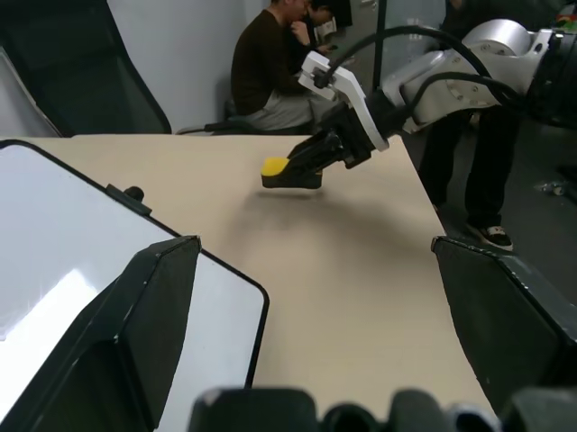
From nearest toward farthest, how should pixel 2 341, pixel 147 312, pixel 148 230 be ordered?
pixel 147 312
pixel 2 341
pixel 148 230

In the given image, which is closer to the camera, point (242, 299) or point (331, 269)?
point (242, 299)

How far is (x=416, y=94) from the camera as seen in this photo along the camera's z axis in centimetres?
31.3

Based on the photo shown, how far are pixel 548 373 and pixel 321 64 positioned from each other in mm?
304

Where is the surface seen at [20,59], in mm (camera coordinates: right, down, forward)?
(-605, -359, 787)

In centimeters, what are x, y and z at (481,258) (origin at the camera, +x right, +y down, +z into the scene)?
(4.4, 0.9, 8.0)

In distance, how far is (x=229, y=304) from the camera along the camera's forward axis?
24.0cm

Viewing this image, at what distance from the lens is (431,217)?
37.5 centimetres

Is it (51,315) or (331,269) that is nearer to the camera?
(51,315)

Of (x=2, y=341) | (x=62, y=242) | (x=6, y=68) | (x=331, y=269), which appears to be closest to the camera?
(x=2, y=341)

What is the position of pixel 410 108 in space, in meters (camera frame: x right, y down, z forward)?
(0.110, -0.100, 0.320)

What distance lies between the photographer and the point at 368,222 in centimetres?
36.9

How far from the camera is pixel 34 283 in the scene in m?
0.174

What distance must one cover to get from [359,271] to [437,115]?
0.159m

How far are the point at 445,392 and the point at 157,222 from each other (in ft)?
0.718

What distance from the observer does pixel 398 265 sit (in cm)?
31.3

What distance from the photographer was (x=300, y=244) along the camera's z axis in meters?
0.341

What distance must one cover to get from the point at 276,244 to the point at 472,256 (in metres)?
0.264

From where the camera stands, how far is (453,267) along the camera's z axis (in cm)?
9.4

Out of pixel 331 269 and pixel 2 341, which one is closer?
pixel 2 341

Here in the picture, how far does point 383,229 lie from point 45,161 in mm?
289

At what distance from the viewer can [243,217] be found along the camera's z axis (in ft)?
1.254

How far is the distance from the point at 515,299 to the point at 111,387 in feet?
0.253
